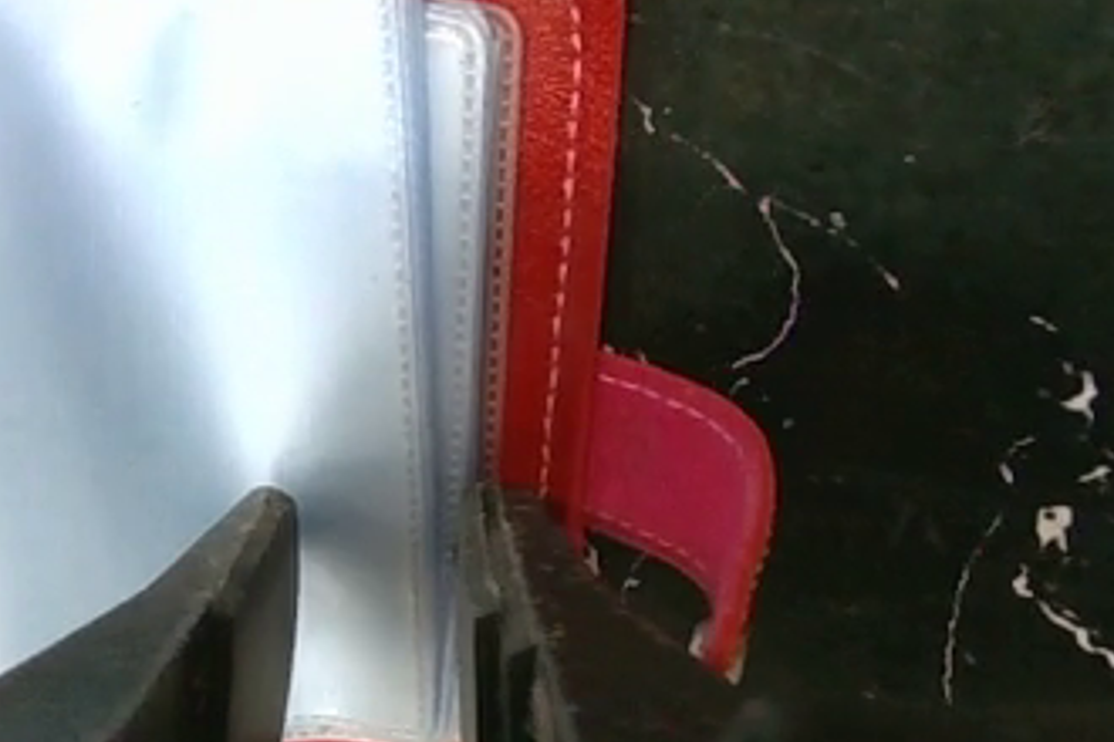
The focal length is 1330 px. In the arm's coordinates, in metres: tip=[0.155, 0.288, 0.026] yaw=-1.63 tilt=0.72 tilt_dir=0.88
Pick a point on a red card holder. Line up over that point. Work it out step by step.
Red card holder: at (643, 457)
Where the gripper would land: (376, 509)
Error right in the image ≈ 0.026 m
Error up in the image ≈ 0.011 m
Image right, in the arm's axes = (cos(yaw), sin(yaw)) = (cos(-1.63), sin(-1.63)) = (-0.059, -0.998)
Image up, in the arm's axes = (-sin(yaw), cos(yaw)) = (0.998, -0.059)
Move = error right × image right + error up × image up = 0.026 × (-0.059, -0.998) + 0.011 × (0.998, -0.059) = (0.009, -0.027) m
New position = tip + move = (0.155, 0.288) + (0.009, -0.027) = (0.164, 0.261) m
Length of the move = √(0.009² + (-0.027)²) = 0.028 m
Lined up to begin with (within 0.02 m)? 0.028 ≥ 0.02, so no
